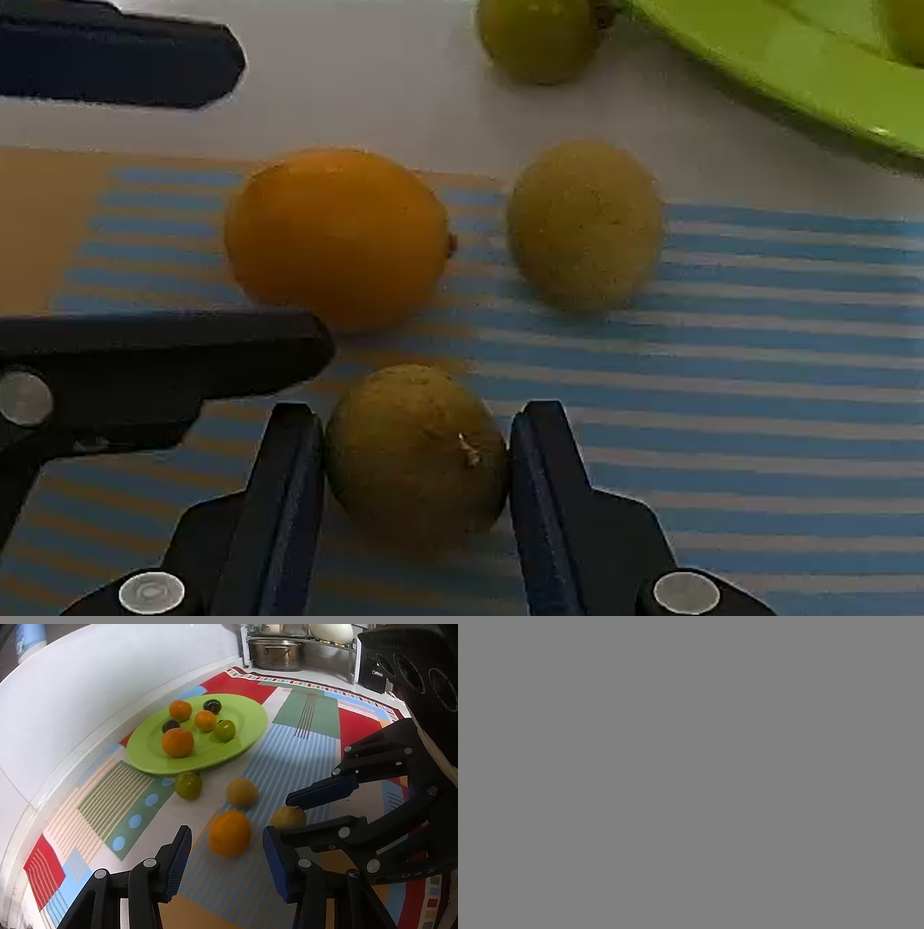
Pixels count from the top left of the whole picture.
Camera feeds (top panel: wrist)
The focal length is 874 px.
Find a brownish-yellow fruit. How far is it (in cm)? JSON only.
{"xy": [414, 456], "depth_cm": 10.9}
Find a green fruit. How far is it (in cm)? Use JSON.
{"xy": [540, 14], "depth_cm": 17.5}
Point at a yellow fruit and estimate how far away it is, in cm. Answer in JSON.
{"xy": [583, 222], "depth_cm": 14.0}
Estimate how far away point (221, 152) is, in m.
0.19
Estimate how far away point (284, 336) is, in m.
0.12
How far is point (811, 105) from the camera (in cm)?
15.2
